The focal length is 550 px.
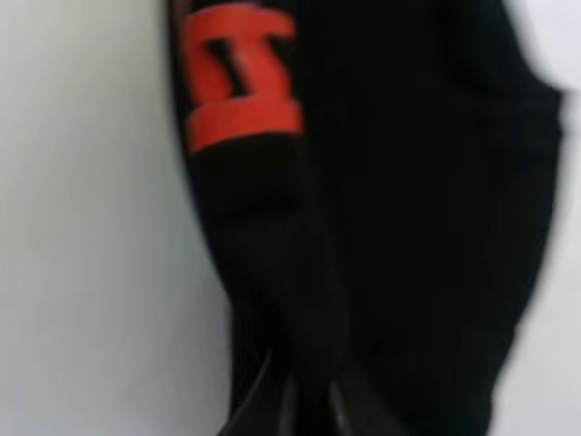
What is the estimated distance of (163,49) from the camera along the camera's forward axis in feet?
0.88

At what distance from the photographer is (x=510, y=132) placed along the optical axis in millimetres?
292

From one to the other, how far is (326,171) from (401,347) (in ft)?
0.32

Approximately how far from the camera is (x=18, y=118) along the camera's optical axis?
259 millimetres

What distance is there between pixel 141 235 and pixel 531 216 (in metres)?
0.20

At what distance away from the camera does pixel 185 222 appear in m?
0.27

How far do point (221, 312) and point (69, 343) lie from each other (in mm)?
73

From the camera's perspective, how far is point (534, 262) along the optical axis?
297 millimetres

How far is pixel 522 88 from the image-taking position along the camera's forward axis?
293 mm

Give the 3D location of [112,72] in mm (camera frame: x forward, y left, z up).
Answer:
(266, 85, 72)

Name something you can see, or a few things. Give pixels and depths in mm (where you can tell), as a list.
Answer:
- red character (241,76)
- black T-shirt (418,228): 283 mm

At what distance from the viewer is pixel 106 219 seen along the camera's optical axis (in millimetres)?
265

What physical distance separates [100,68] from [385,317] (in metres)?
0.19

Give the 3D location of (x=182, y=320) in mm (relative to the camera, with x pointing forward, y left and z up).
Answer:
(271, 52, -48)

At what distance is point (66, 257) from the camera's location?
26.2 cm
